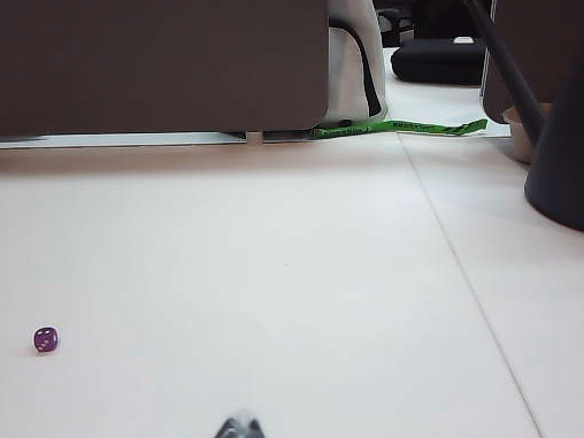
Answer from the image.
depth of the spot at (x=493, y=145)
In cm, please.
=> Roughly 67.7cm.
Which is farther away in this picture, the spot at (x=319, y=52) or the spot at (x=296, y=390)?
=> The spot at (x=319, y=52).
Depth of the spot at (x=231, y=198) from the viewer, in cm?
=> Roughly 56.1cm.
